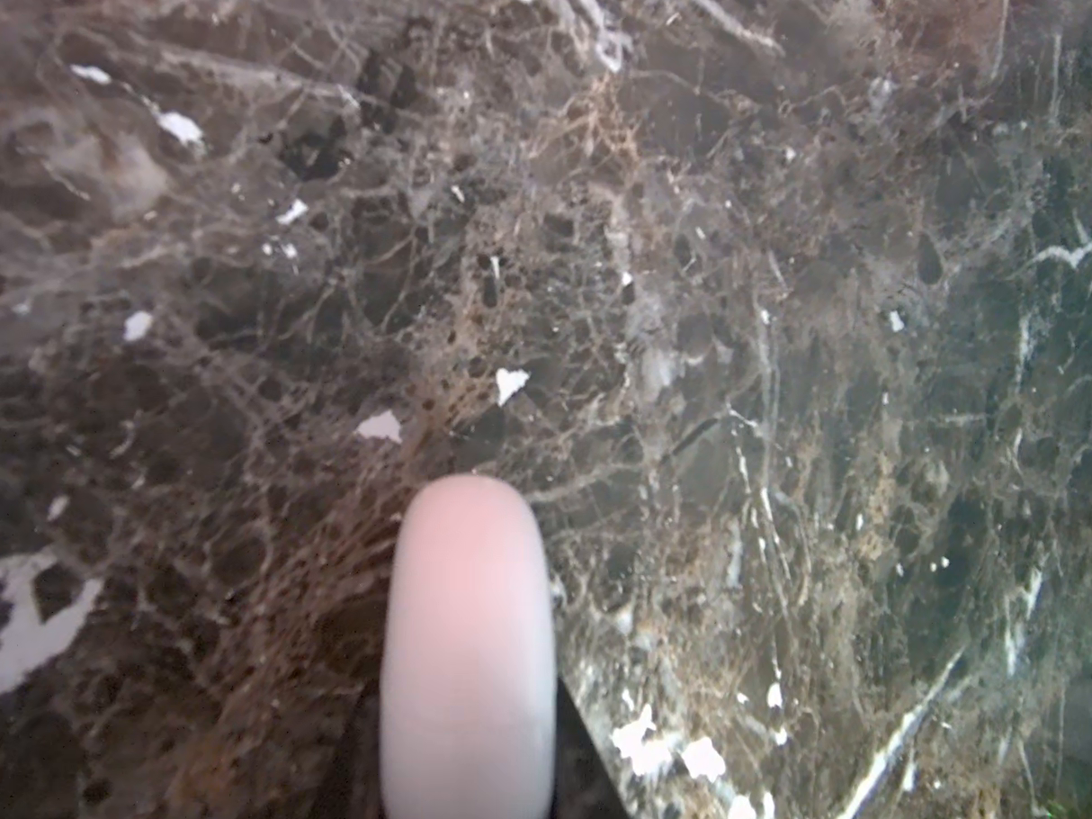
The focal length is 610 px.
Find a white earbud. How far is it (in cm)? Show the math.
Position in the image: (469, 645)
Endpoints: (380, 687), (555, 691)
Apparent size = √((555 - 380)² + (691 - 687)²) = 175 px
True size ≈ 2.0 cm
Distance = focal length · true size / apparent size = 610 · 2.0 / 175 = 7.0 cm
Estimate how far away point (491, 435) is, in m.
0.118
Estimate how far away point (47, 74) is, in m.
0.084
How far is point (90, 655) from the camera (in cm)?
8.5
